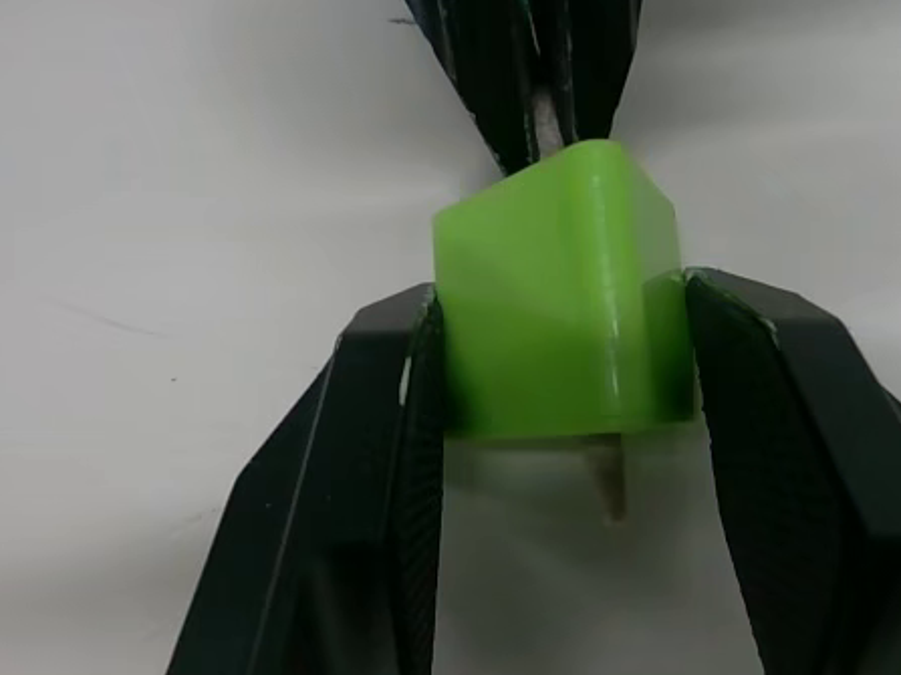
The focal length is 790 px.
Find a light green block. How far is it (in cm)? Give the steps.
Pixel: (557, 262)
Endpoints: (547, 159), (575, 434)
Span in the image = √((575 − 547)² + (434 − 159)²) = 276 px
Actual span ≈ 2.9 cm
Depth = focal length × actual span ÷ span in the image = 790 × 2.9 ÷ 276 = 8.3 cm
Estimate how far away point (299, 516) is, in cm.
6.1
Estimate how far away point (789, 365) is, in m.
0.07
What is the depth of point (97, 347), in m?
0.10
